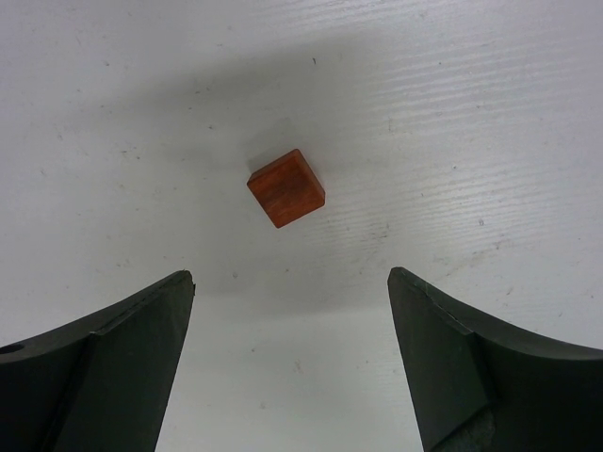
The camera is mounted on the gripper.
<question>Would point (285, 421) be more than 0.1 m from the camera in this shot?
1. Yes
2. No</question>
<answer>1</answer>
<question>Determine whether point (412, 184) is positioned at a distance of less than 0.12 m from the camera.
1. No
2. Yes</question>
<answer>1</answer>
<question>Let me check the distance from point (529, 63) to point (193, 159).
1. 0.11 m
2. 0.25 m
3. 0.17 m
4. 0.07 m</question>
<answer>3</answer>
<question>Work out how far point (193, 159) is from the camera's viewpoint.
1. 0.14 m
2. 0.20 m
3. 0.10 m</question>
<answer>2</answer>
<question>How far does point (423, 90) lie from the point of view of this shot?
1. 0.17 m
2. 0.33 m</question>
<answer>1</answer>
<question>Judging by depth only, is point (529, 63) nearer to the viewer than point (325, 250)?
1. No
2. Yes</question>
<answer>2</answer>
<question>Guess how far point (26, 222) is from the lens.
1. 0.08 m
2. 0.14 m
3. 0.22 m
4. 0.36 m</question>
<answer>3</answer>
